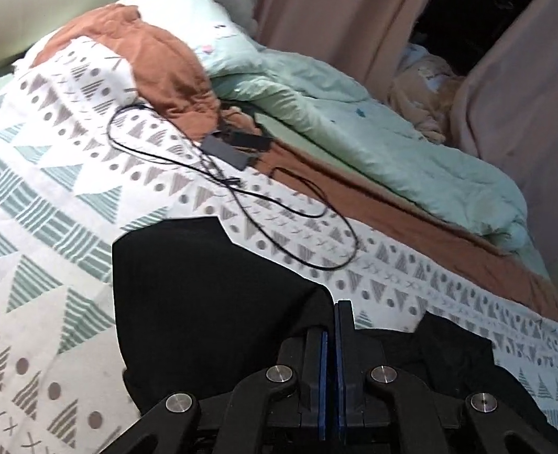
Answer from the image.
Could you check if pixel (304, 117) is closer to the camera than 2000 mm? yes
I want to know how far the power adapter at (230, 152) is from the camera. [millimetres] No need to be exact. 570 mm
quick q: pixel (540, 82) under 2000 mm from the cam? yes
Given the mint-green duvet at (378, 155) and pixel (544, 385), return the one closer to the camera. pixel (544, 385)
